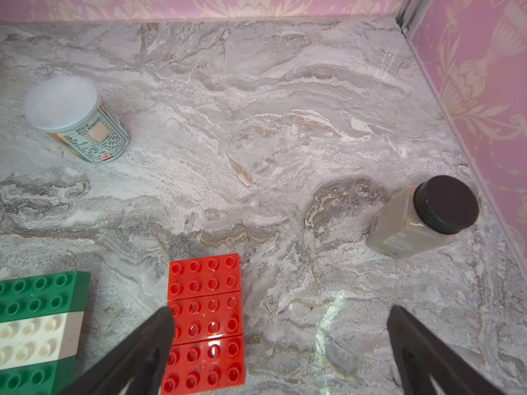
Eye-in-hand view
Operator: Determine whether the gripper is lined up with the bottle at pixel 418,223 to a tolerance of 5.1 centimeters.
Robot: no
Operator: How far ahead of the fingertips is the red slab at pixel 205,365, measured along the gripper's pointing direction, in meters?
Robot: ~0.038 meters
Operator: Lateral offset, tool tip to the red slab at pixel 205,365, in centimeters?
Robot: left 6.0 centimeters
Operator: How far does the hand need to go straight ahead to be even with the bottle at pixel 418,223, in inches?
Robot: ~3.4 inches
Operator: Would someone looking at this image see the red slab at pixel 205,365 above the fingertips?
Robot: no
